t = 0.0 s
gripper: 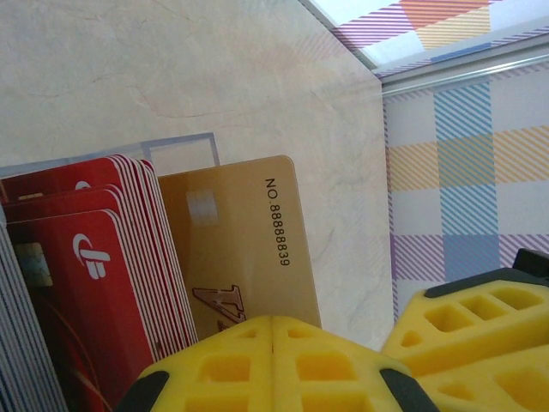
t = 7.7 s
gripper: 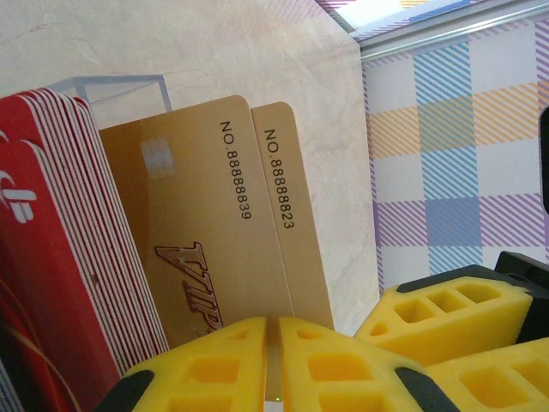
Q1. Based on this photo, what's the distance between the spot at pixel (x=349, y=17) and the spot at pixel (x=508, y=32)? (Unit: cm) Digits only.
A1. 26.3

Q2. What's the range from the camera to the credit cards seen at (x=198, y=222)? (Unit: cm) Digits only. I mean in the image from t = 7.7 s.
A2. 8.9

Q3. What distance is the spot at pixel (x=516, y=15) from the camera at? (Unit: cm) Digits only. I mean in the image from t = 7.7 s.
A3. 52.0

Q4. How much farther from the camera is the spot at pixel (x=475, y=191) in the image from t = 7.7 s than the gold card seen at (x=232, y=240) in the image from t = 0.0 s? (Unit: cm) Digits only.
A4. 49.0

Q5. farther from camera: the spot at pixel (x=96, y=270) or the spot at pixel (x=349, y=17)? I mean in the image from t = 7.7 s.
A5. spot at pixel (x=349, y=17)

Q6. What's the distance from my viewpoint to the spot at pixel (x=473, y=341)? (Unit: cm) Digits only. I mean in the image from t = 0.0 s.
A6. 8.7

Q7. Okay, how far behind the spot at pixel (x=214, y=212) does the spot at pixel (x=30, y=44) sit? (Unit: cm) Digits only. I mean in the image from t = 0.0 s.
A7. 4.5

